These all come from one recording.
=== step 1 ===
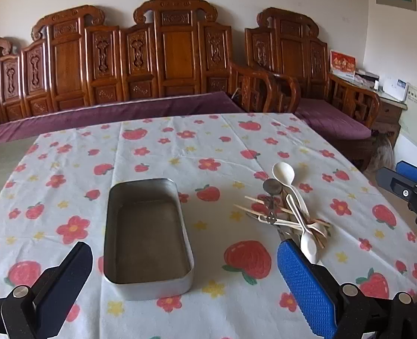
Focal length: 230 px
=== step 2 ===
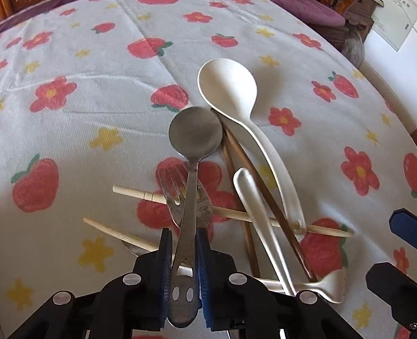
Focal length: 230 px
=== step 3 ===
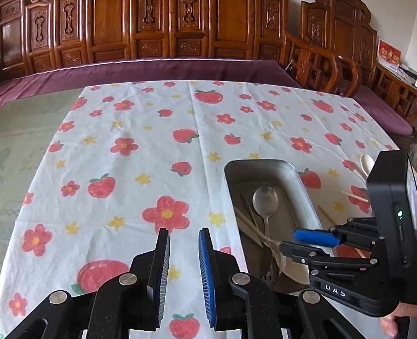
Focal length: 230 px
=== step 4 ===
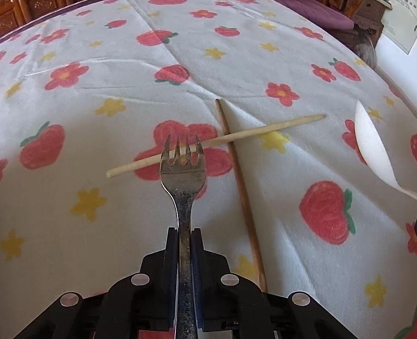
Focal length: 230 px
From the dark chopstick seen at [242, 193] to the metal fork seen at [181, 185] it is 4 cm.
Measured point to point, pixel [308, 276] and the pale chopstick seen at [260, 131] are 12 cm apart.
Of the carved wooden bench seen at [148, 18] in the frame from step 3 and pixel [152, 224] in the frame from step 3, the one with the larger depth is the carved wooden bench seen at [148, 18] in the frame from step 3.
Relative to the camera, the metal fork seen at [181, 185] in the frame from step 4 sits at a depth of 14 cm.
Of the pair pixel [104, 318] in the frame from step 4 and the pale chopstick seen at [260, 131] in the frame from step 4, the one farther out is the pale chopstick seen at [260, 131] in the frame from step 4.
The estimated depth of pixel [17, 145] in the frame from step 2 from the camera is 16 cm.
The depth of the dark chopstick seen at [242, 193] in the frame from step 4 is 15 cm.
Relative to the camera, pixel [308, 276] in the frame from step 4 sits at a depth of 13 cm.
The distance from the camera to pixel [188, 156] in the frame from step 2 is 17 cm.
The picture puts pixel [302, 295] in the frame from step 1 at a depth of 8 cm.
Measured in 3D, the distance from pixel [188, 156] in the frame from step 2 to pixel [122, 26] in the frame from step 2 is 24 cm.
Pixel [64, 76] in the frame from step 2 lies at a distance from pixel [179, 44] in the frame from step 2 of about 14 cm.
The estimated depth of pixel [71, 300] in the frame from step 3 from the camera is 6 cm.
